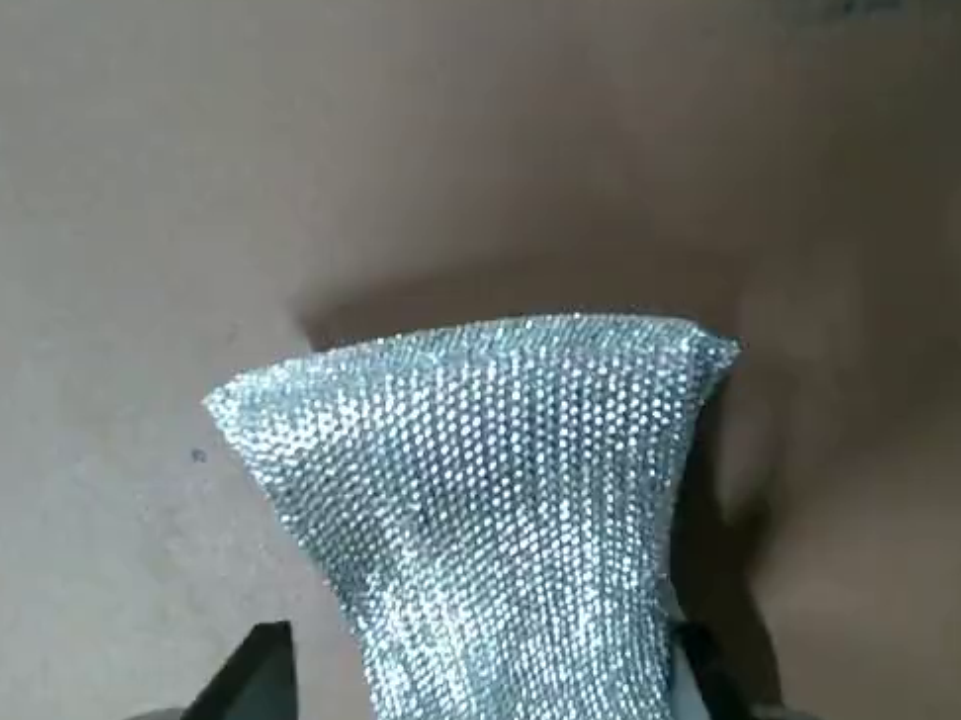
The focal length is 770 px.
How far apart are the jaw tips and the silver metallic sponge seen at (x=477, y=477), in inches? 1.8
